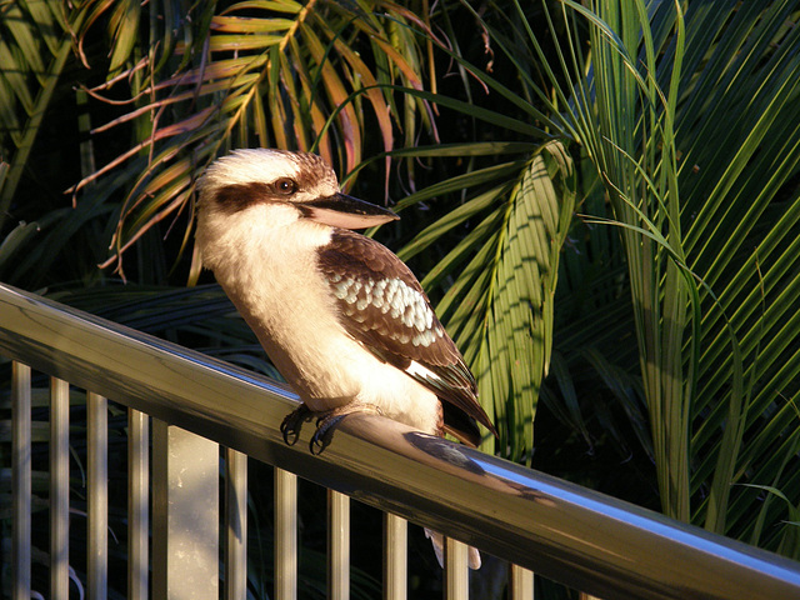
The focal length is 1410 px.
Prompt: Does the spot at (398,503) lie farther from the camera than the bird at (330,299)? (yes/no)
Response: no

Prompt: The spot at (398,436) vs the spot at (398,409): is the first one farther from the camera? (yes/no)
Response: no

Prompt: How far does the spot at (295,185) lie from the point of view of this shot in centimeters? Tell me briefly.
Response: Maybe 107.4 centimetres.

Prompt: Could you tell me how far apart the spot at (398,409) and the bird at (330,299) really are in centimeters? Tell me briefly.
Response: Straight line: 12.5 centimetres.

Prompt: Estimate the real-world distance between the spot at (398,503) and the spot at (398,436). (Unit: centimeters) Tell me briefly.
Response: About 3.8 centimetres.

